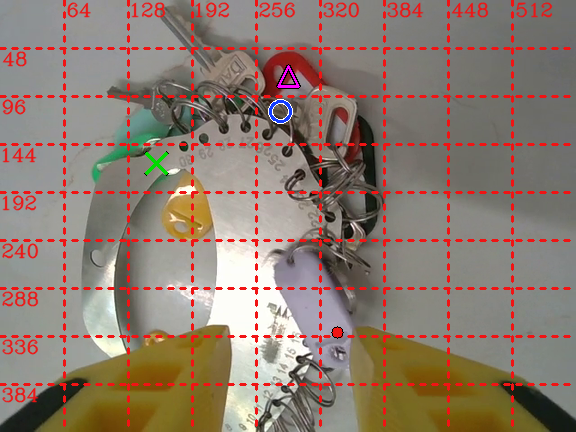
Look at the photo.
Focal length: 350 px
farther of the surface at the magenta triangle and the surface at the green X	The surface at the green X.
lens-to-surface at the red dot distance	0.134 meters.
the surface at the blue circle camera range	0.132 meters.
